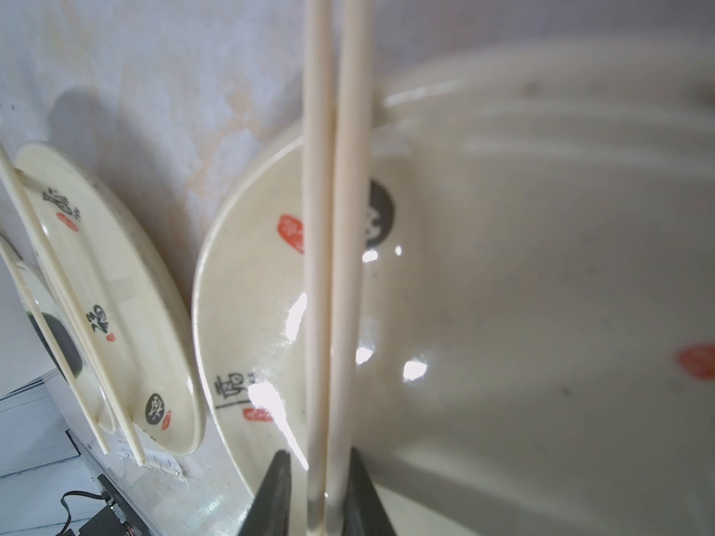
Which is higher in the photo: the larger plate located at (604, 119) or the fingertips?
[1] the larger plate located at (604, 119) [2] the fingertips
1
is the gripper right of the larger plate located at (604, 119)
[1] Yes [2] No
2
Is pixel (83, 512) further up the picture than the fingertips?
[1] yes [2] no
2
